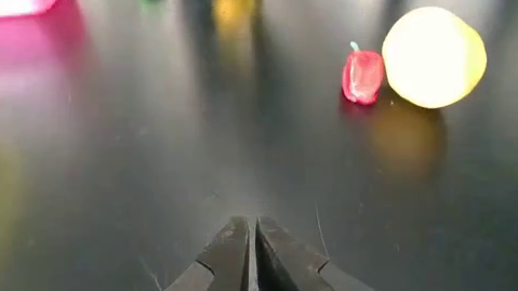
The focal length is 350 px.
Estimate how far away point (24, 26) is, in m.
0.38
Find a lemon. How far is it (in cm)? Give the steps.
Location: (434, 52)
Edge pixels: (393, 27), (471, 90)
Size in pixels = sqrt((471 - 393)**2 + (90 - 27)**2) = 100 px
True size ~ 6.7 cm
Distance from the camera = focal length * true size / size in pixels = 350 * 6.7 / 100 = 23.4 cm
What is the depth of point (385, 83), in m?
0.27
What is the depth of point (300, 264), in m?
0.07
